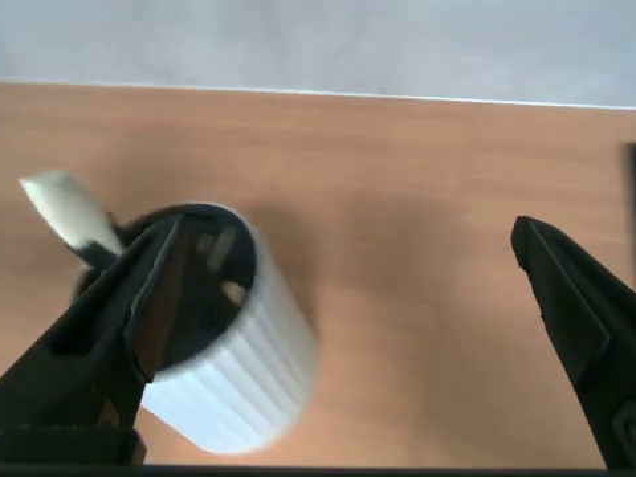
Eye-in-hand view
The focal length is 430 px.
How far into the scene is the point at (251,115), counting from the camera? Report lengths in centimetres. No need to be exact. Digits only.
70
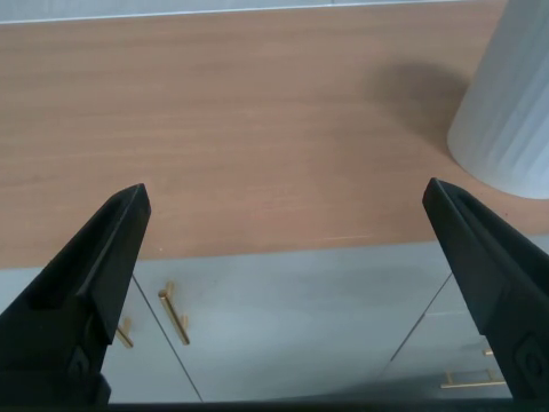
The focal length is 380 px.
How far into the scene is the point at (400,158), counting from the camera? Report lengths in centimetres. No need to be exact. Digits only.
45
